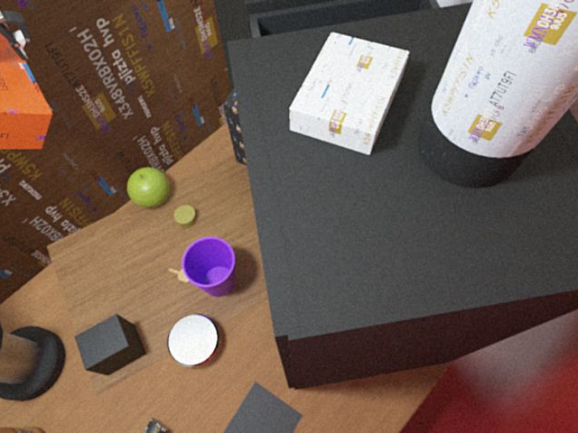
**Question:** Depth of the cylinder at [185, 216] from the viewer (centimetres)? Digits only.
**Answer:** 76.6

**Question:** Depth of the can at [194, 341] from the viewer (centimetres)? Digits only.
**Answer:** 64.8

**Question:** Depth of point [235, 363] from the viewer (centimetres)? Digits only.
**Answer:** 66.5

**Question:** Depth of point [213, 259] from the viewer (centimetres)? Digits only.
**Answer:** 71.3

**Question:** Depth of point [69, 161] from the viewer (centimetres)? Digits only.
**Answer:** 103.9

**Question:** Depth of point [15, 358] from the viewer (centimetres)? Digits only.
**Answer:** 58.1

